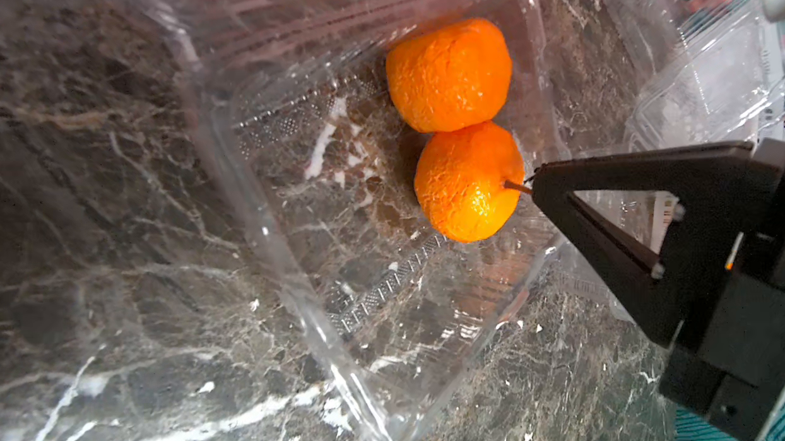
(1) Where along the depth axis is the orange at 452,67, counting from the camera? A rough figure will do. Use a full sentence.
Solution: The distance from the camera to the orange at 452,67 is 178 mm.
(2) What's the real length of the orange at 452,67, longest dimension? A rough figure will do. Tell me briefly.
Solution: The estimated length of the orange at 452,67 is 57 mm.
